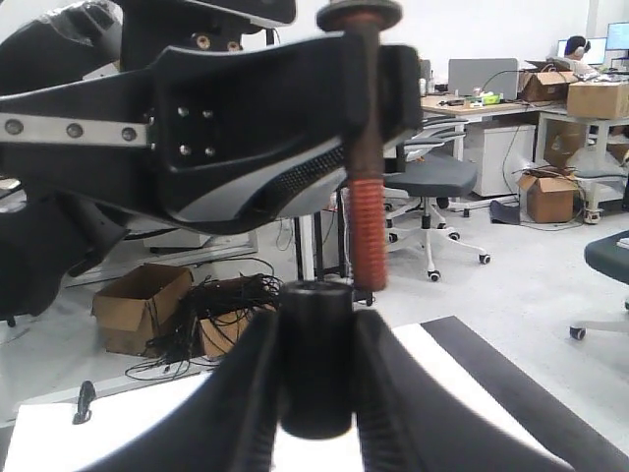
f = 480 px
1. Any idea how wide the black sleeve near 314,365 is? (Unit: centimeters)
1.6 centimeters
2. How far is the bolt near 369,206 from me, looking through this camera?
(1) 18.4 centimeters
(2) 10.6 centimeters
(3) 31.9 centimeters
2
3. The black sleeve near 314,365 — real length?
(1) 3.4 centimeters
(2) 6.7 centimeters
1
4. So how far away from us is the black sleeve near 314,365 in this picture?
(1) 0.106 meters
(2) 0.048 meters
1
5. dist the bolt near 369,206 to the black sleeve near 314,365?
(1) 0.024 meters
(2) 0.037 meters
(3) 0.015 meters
2
